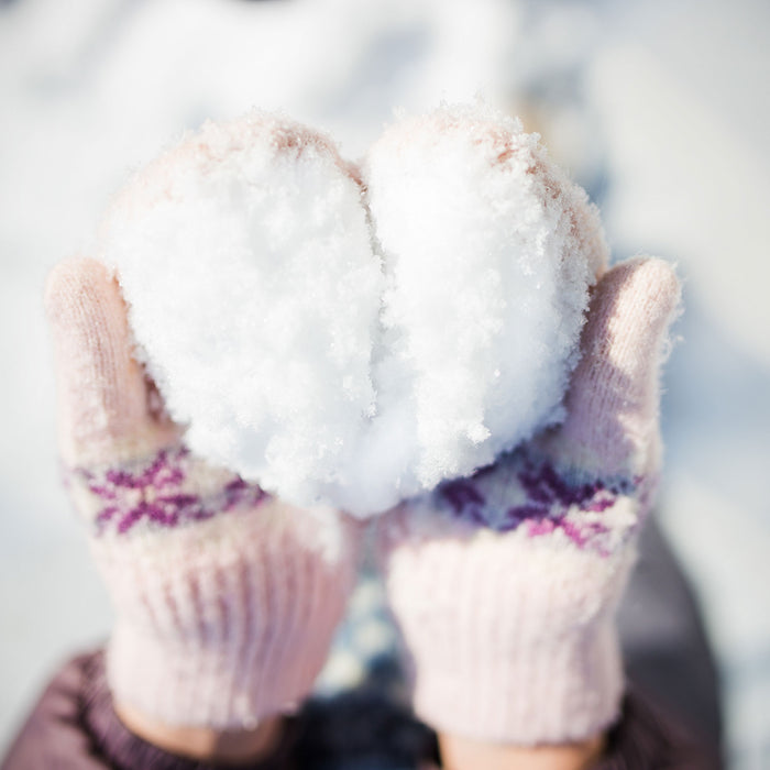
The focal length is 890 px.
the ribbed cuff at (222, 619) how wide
9.0cm

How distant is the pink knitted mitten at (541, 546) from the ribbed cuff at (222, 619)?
10.9cm

